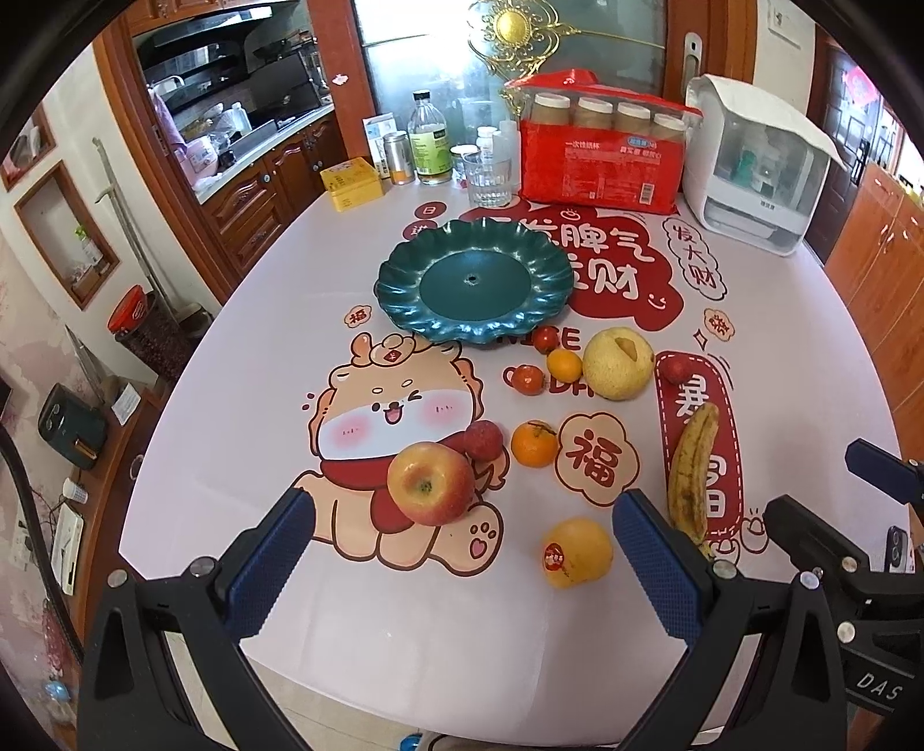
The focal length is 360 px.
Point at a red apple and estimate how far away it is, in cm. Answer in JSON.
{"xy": [431, 480], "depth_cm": 25.3}
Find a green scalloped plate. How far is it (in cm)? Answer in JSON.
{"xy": [483, 280], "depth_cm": 42.8}
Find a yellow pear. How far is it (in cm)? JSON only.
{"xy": [617, 356], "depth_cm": 28.5}
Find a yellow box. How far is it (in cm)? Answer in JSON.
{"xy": [354, 183], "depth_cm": 57.1}
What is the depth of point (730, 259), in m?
0.44
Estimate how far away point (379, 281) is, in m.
0.42
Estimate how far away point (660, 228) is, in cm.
48.6
